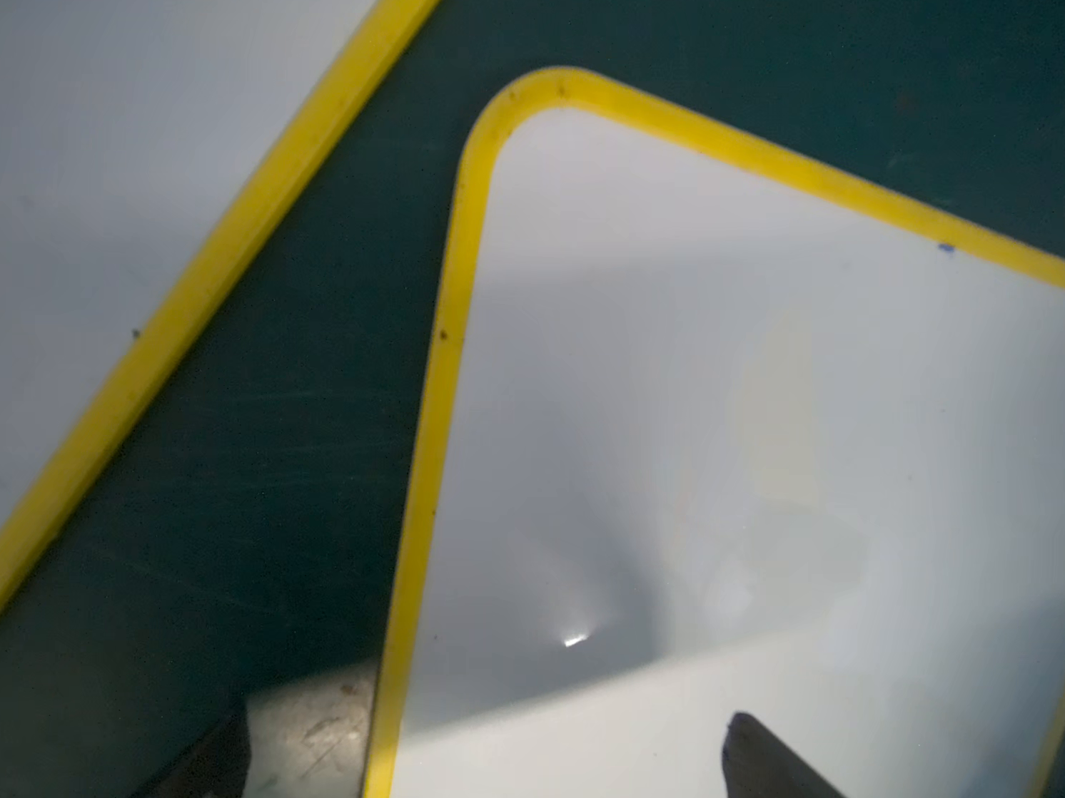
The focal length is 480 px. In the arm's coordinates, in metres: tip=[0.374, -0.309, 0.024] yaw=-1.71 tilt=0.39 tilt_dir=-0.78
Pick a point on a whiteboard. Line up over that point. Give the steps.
Whiteboard: at (794, 419)
Going straight down, the gripper lands at: (471, 674)
Error right in the image ≈ 0.075 m
Error up in the image ≈ 0.052 m
Image right, in the arm's axes = (cos(yaw), sin(yaw)) = (cos(-1.71), sin(-1.71)) = (-0.139, -0.990)
Image up, in the arm's axes = (-sin(yaw), cos(yaw)) = (0.990, -0.139)
Move = error right * image right + error up * image up = 0.075 * (-0.139, -0.990) + 0.052 * (0.990, -0.139) = (0.041, -0.081) m
Goal = tip + move = (0.374, -0.309) + (0.041, -0.081) = (0.415, -0.390) m
Distance to move = sqrt(0.041^2 + (-0.081)^2) = 0.091 m
Lined up to begin with (within 0.02 m)? 0.091 >= 0.02, so no
